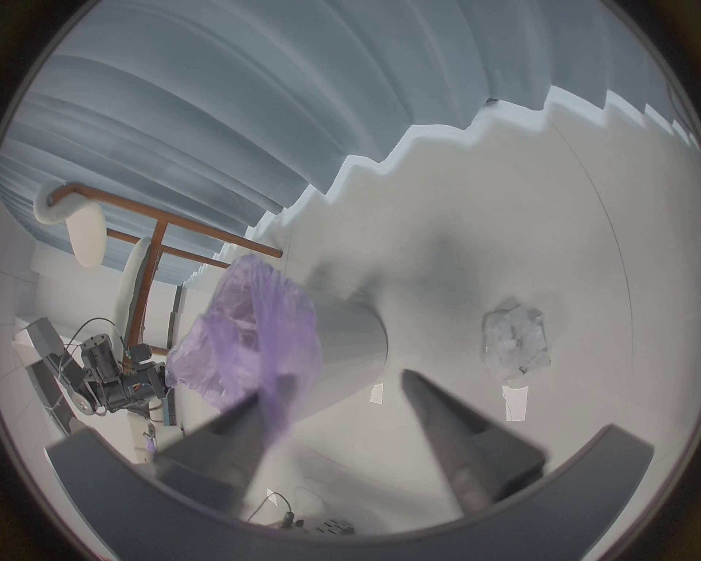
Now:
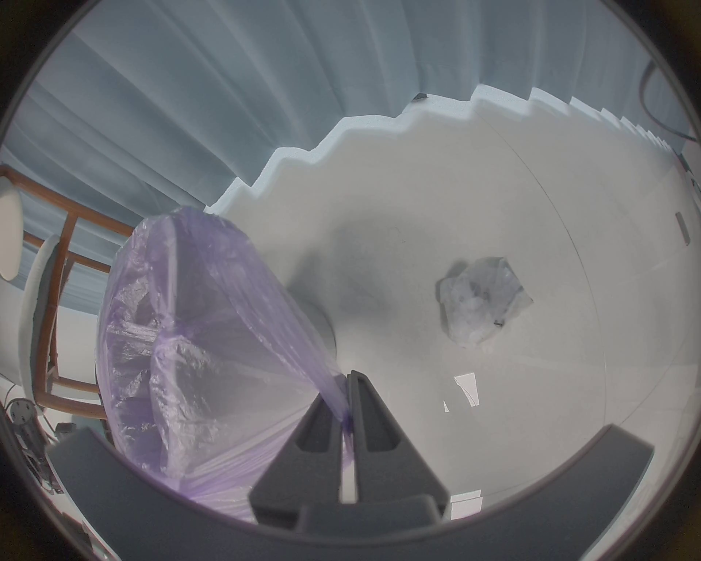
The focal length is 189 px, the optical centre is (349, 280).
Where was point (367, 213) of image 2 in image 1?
[431, 236]
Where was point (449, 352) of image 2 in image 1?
[481, 378]
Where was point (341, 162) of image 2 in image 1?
[409, 177]
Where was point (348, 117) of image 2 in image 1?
[416, 125]
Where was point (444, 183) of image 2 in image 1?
[509, 211]
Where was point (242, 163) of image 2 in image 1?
[315, 172]
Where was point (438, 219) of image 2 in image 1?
[498, 251]
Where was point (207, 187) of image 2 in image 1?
[285, 191]
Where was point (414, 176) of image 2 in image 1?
[480, 199]
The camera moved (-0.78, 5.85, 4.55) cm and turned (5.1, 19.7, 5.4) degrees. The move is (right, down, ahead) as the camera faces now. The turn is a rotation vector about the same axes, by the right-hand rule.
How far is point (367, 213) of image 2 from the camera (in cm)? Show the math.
In image 1: (431, 236)
Lens distortion: small
With the camera's turn undone = (431, 236) rotated by (-5.1, -19.7, -5.4) degrees = (358, 252)
Disparity in y = 252 - 213 = 39 px
Pixels from centre = 252 - 280 = -28 px
Depth = (focal length × move down - pixels from centre × move ahead) / disparity = (189 × 5.85 - (-28) × 4.55) / 39 = (1105.65 - (-127.4)) / 39 = 1233.05 / 39 = 31.6 cm
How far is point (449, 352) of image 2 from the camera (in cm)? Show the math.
In image 1: (481, 378)
Lens distortion: too large to triangulate
Depth ≈ 22.6 cm
